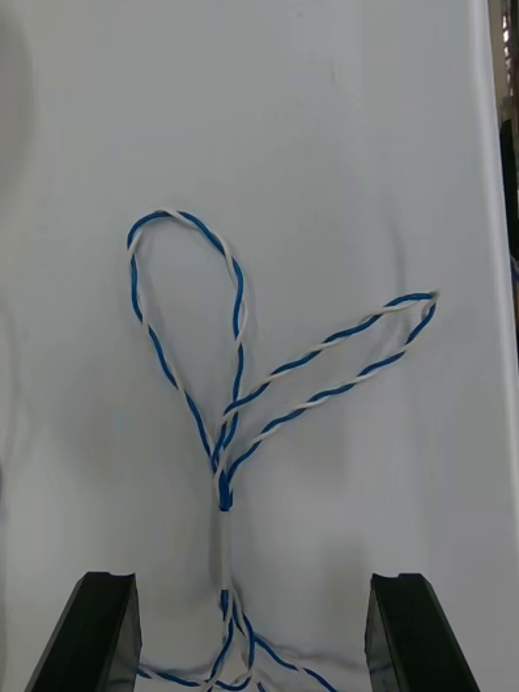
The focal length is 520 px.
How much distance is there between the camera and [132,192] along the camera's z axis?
11.2 cm

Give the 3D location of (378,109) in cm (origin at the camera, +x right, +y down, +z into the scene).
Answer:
(2.5, -5.0, 10.8)

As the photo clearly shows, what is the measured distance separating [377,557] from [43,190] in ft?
0.390

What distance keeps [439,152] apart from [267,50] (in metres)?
0.042

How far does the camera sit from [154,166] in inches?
4.36

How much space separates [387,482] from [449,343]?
37 millimetres

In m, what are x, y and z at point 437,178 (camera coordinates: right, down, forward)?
(0.038, -0.036, 0.111)

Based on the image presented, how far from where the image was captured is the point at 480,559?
13.2cm

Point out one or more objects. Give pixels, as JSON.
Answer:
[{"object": "cable", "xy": [232, 352]}]

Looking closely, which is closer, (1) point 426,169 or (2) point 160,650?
(1) point 426,169

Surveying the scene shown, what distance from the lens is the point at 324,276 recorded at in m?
0.116

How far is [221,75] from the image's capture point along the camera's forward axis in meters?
0.107

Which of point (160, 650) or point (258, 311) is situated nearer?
point (258, 311)

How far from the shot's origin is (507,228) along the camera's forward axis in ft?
0.370

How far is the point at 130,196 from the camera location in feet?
0.368

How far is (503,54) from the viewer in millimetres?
104

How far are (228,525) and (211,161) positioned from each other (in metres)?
0.087
